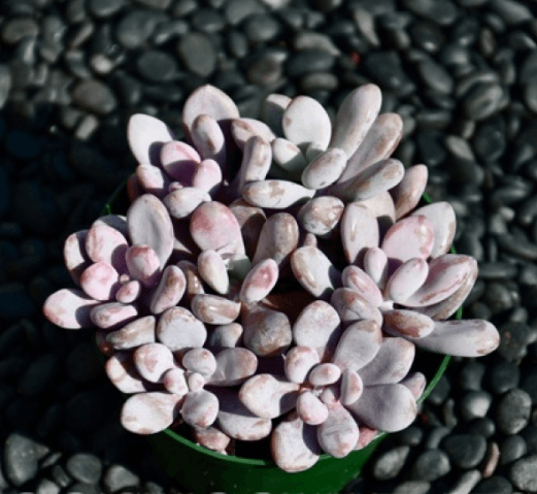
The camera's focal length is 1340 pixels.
[request] From this photo, how wide is the pink succulent leaf at (461, 338)?
[reply] 0.4 inches
[request] Depth of the pink succulent leaf at (461, 338) from the viewer?
[reply] 14.3 inches
[request] The pink succulent leaf at (461, 338), length end to end?
[reply] 1.0 inches
